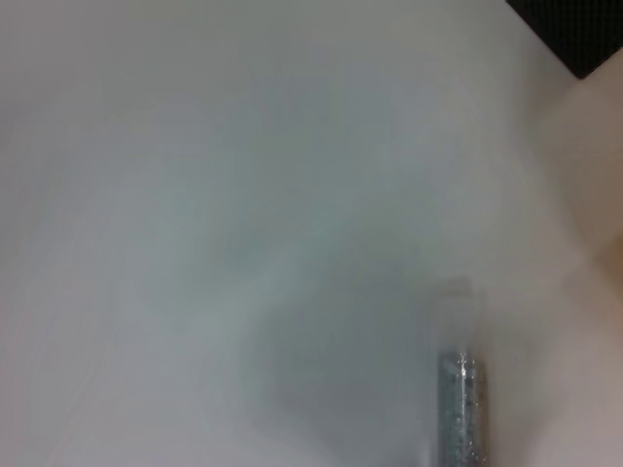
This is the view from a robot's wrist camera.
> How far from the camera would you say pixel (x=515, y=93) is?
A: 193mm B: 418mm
A: 193mm
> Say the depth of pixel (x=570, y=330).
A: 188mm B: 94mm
A: 188mm
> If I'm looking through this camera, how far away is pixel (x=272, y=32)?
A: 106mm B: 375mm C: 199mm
C: 199mm
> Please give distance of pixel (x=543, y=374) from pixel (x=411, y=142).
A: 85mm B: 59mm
A: 85mm
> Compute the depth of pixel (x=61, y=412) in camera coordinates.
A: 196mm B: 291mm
A: 196mm
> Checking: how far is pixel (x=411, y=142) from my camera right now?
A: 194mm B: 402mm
A: 194mm
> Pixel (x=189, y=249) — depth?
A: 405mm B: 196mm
B: 196mm
